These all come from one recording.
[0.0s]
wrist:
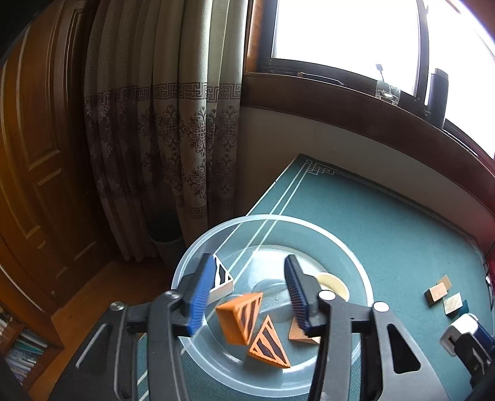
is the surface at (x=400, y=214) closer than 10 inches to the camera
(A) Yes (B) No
B

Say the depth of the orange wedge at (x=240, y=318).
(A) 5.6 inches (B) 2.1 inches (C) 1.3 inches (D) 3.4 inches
A

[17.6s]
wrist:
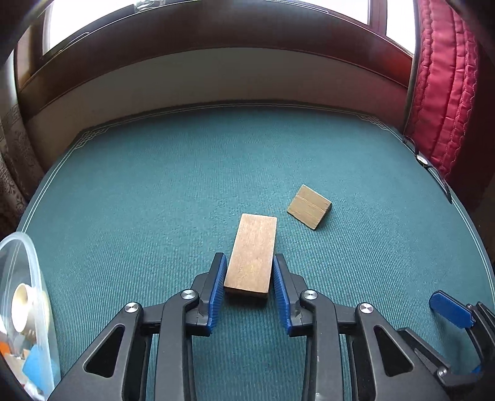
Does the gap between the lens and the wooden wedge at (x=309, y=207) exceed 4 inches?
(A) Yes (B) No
A

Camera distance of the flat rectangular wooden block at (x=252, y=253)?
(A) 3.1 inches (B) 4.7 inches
B

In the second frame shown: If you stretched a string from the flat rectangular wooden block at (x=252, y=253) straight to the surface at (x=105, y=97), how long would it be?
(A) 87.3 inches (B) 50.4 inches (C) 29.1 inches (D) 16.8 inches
D

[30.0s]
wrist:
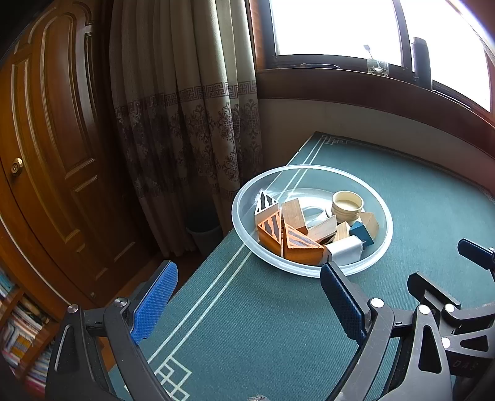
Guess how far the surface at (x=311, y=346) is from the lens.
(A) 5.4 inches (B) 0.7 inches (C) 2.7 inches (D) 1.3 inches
A

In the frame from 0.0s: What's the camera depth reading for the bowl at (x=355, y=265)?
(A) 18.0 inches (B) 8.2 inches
B

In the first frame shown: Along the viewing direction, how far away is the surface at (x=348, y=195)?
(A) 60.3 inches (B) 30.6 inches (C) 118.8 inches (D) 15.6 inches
D

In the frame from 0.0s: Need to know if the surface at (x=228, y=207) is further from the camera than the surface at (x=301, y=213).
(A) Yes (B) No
A

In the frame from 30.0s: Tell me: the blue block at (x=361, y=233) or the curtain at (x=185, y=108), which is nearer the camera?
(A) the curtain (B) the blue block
B

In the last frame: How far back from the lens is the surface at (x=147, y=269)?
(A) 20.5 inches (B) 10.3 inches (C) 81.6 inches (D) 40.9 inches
D

